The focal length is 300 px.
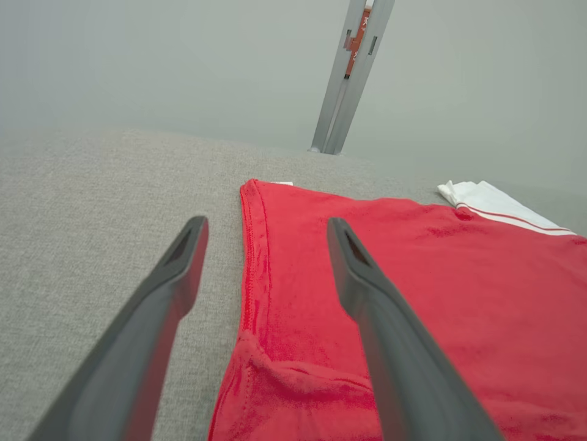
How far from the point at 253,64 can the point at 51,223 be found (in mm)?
524

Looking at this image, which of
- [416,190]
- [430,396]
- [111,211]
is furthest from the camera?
[416,190]

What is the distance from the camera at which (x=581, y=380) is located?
22.3cm

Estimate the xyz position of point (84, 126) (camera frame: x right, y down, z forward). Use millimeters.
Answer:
(-273, -124, 357)

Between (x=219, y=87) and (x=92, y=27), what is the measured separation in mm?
275

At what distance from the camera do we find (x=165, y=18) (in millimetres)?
534

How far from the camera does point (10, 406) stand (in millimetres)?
130

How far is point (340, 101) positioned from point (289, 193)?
46.8cm

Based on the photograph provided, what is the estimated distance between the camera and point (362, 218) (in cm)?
30.0

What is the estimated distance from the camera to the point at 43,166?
27.1 centimetres

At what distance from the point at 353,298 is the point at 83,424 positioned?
66 millimetres

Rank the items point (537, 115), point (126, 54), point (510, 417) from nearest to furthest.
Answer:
point (510, 417) < point (126, 54) < point (537, 115)

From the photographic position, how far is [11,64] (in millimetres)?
540

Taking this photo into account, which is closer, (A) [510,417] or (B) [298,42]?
(A) [510,417]

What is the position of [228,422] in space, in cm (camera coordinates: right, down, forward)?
(-3.0, 9.5, 13.9)

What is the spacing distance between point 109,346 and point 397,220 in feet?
0.953

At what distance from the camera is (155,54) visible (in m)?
0.571

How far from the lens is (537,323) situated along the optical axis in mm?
251

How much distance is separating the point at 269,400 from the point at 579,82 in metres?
0.935

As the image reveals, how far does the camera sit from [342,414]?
158 mm

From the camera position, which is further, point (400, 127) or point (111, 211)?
point (400, 127)

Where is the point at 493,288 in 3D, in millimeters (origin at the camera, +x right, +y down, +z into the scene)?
(169, 57, 269)

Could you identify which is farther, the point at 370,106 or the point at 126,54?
the point at 370,106
